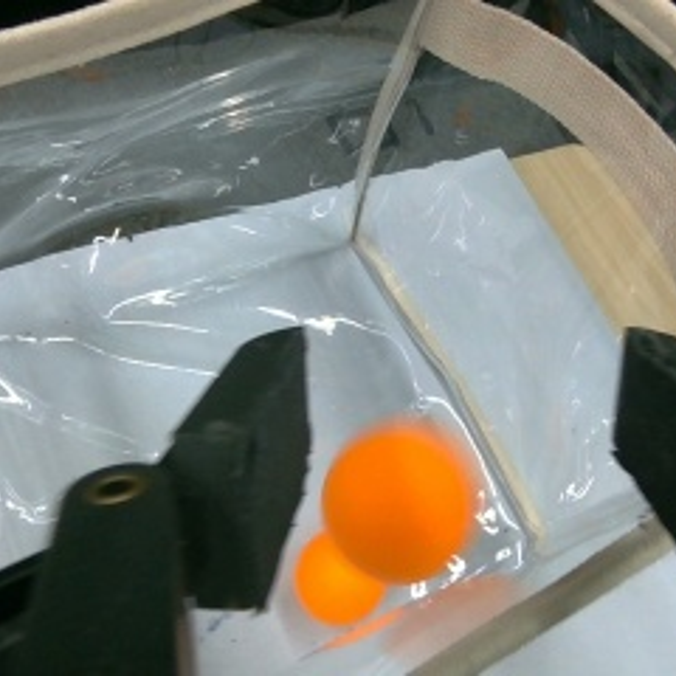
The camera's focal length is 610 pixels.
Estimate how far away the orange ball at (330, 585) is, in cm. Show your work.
Real span ≈ 3.7 cm
Edges: (300, 558), (365, 616)
Span in pixels = √((365 - 300)² + (616 - 558)²) = 87 px
Depth = focal length × real span / span in pixels = 610 × 3.7 / 87 = 25.9 cm
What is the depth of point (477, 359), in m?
0.341
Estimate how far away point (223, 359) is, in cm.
31.4
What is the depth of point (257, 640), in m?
0.265
